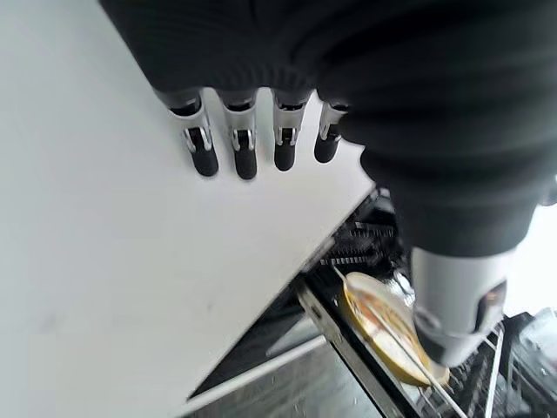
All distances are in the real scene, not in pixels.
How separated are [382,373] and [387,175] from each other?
0.351 m

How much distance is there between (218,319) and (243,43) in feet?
0.953

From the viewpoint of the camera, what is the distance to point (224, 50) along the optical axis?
0.211ft

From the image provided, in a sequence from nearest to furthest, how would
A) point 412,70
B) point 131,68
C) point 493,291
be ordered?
1. point 412,70
2. point 493,291
3. point 131,68

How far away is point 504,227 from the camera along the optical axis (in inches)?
2.27

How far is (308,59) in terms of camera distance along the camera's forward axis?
0.060m

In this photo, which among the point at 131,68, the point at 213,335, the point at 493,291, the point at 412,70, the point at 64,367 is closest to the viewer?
the point at 412,70

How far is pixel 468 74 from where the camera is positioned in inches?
1.73

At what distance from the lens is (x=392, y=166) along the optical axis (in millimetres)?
62

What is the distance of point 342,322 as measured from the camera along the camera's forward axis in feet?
1.231

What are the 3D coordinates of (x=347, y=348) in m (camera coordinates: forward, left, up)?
(0.364, -0.086, -0.167)

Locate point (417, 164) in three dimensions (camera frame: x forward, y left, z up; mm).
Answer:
(57, -28, 13)

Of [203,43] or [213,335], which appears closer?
[203,43]

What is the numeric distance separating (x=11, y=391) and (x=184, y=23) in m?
0.302

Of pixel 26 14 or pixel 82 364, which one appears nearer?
pixel 26 14

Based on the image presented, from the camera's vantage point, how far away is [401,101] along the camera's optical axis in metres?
0.052

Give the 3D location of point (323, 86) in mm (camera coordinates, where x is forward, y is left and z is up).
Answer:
(64, -9, 33)

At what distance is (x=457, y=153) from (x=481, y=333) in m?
0.059

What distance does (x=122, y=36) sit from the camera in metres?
0.066

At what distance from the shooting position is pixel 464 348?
0.085 metres

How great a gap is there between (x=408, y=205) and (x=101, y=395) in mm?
376

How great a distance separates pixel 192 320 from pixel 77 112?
220 millimetres
